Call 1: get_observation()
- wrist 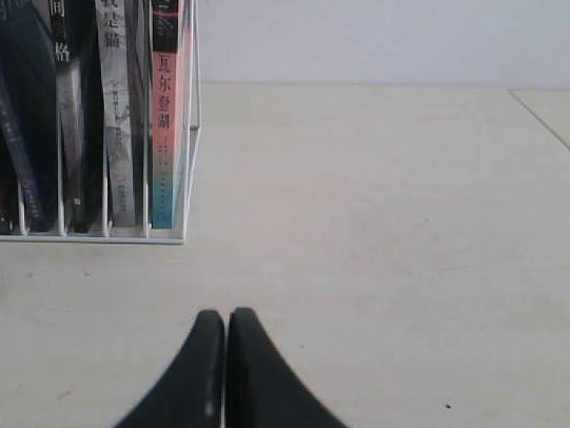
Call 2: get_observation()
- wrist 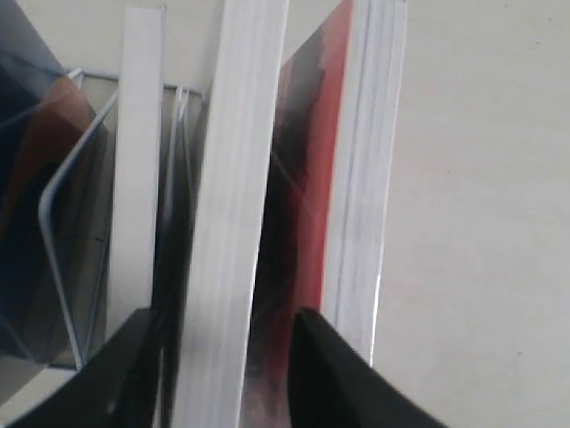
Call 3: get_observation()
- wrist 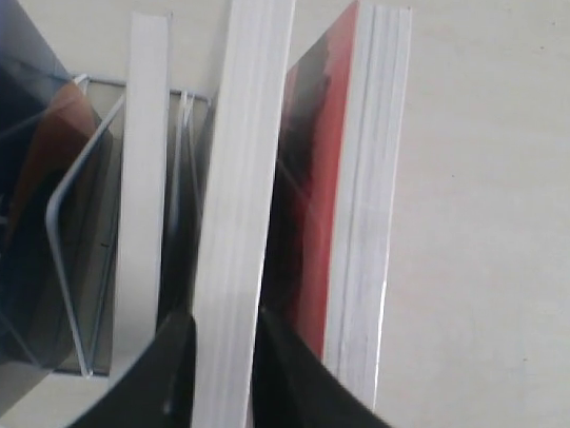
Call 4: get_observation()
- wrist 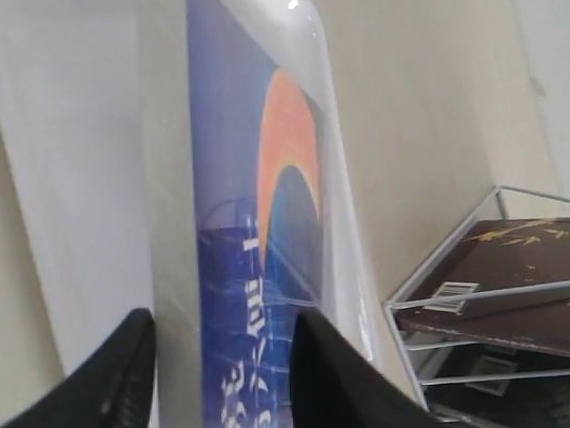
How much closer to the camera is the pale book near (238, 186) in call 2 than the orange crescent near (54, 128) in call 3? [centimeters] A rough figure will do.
8 cm

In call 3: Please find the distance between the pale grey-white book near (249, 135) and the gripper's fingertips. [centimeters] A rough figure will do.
5 cm

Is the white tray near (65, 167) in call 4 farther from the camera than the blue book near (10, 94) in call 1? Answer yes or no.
No

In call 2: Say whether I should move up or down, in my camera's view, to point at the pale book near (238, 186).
Up

